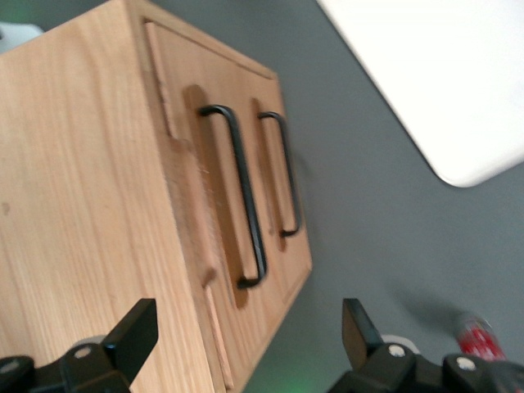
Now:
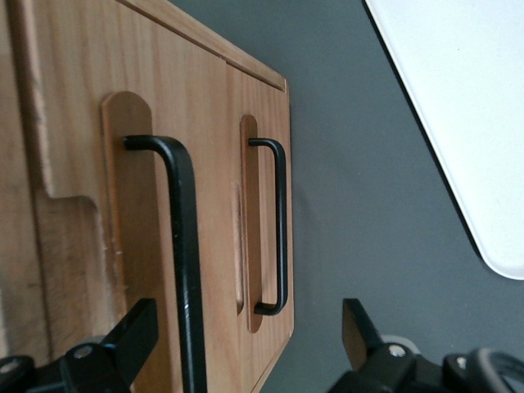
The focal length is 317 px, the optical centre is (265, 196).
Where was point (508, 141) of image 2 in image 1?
[440, 87]
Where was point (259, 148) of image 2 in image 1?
[265, 119]
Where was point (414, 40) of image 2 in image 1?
[362, 27]
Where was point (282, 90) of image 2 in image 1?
[273, 80]
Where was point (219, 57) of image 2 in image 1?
[232, 61]
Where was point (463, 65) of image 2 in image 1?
[400, 39]
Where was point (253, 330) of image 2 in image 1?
[282, 250]
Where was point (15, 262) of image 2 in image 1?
[168, 168]
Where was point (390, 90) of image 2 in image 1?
[352, 66]
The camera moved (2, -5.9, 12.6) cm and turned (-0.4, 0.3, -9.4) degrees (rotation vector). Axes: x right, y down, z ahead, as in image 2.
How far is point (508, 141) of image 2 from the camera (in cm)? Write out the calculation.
Same point in image 1: (440, 87)
Lens distortion: small
Without the rotation = (440, 87) rotated by (0.4, -0.3, 9.4) degrees = (454, 115)
Disparity in x = 454 - 508 = -54 px
Pixels from centre = 454 - 265 = 189 px
Depth = (focal length × move right - pixels from centre × move ahead) / disparity = (317 × 2 - 189 × 12.6) / (-54) = (634 - 2381.4) / (-54) = -1747.4 / (-54) = 32.4 cm
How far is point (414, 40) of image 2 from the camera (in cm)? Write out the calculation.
Same point in image 1: (362, 27)
Lens distortion: small
Without the rotation = (362, 27) rotated by (0.4, -0.3, 9.4) degrees = (387, 43)
Disparity in x = 387 - 414 = -27 px
Pixels from centre = 387 - 265 = 122 px
Depth = (focal length × move right - pixels from centre × move ahead) / disparity = (317 × 2 - 122 × 12.6) / (-27) = (634 - 1537.2) / (-27) = -903.2 / (-27) = 33.5 cm
